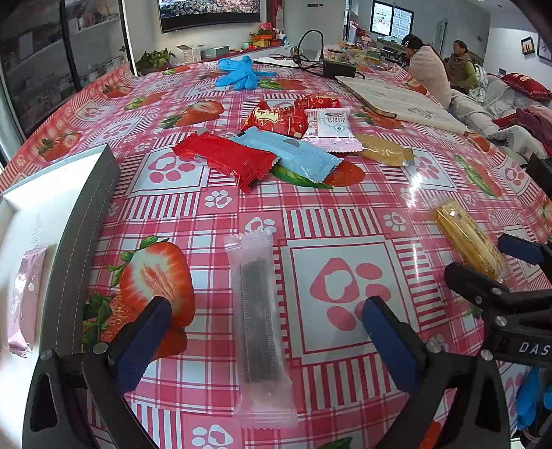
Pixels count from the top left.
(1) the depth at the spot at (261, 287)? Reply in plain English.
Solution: The distance from the camera to the spot at (261, 287) comes out to 116 mm.
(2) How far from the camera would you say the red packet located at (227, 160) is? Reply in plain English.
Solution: Seen from the camera, the red packet located at (227, 160) lies at a depth of 161 mm.
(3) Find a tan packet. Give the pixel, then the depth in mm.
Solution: (384, 151), 184 mm
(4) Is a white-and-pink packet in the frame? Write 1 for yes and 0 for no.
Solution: 1
